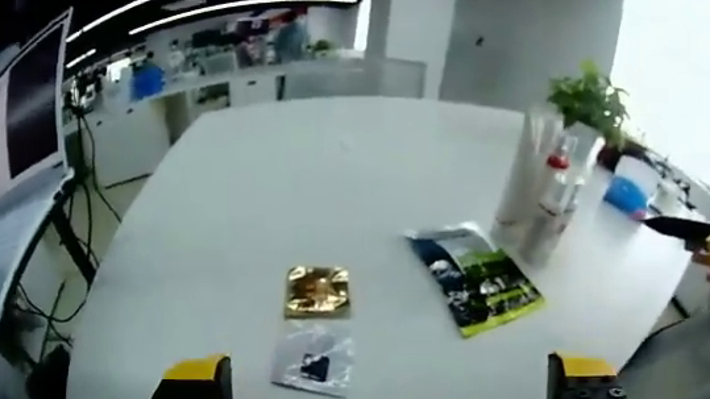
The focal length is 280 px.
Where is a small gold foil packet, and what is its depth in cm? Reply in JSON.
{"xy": [316, 290], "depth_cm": 27.0}
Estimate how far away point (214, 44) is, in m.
3.185
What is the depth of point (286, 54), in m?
3.059
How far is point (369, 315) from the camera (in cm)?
25.3
